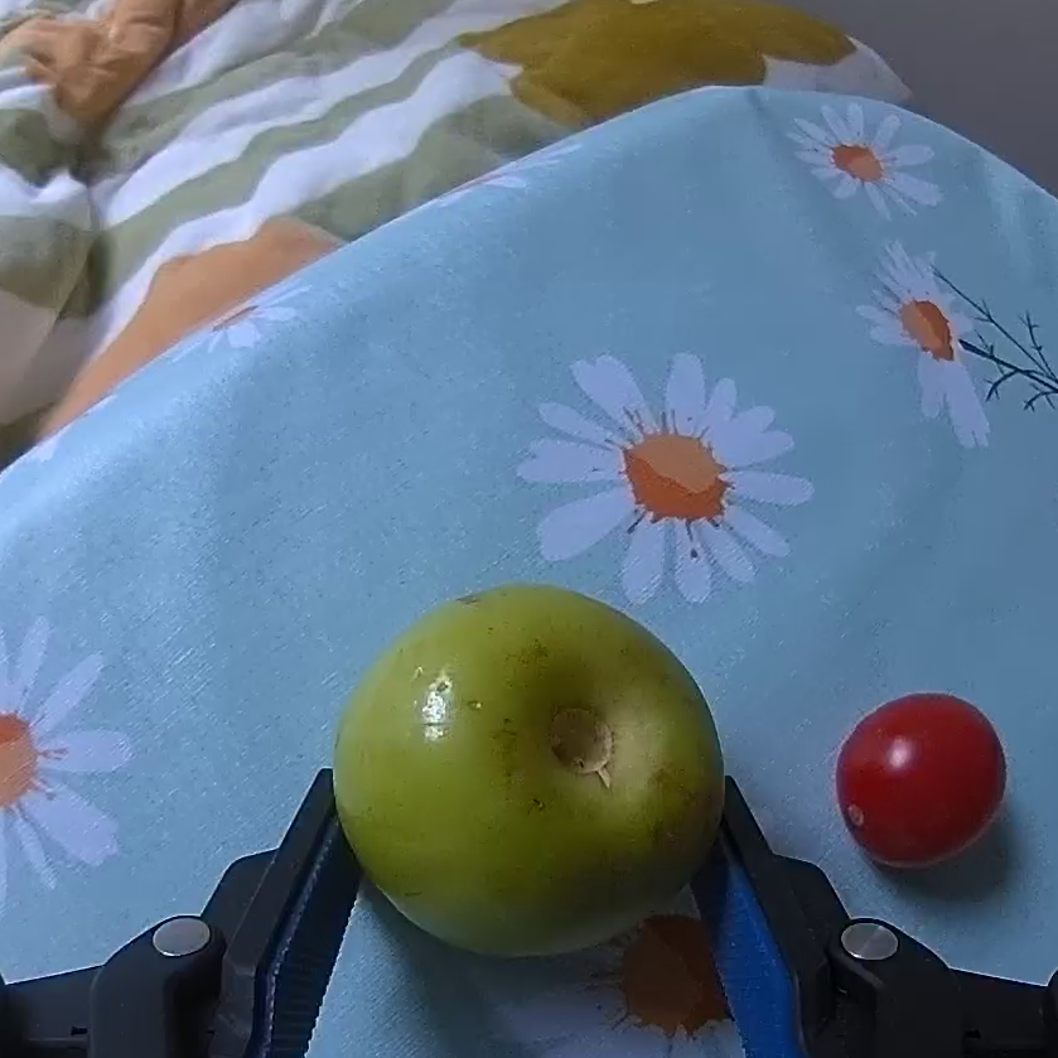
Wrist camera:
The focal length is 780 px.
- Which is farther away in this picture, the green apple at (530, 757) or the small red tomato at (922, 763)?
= small red tomato
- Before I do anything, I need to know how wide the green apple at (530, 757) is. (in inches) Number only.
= 1.9
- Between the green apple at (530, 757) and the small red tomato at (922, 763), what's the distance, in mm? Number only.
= 72
